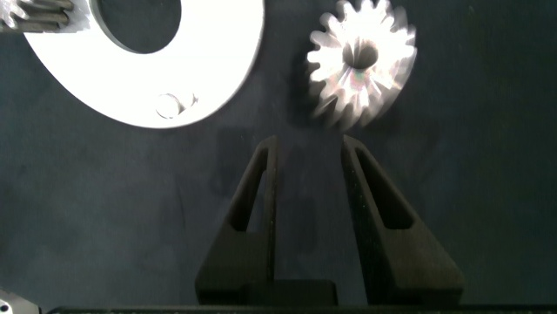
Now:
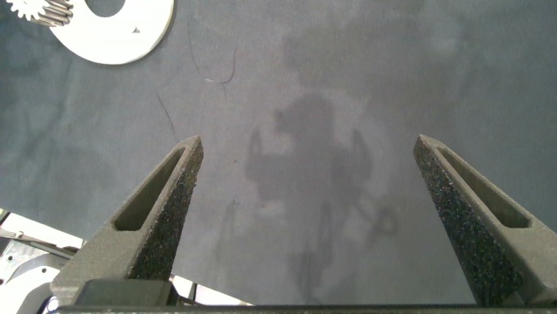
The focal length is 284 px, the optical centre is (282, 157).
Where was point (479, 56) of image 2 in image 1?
out of view
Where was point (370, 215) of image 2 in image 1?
out of view
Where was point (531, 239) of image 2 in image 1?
on the gripper
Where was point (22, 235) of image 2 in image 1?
out of view
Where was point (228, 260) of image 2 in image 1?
out of view
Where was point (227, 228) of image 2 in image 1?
out of view
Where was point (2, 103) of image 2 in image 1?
out of view
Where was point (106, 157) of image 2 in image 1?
[73, 222]
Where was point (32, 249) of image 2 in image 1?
out of view
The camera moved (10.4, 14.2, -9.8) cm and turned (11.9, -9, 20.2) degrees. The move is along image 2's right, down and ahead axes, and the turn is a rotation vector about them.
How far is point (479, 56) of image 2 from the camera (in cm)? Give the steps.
Match in image 1: out of view, so can't triangulate
Depth by eye ≈ 26.3 cm
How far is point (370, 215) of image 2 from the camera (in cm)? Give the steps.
Match in image 1: out of view, so can't triangulate
Depth by eye ≈ 30.2 cm
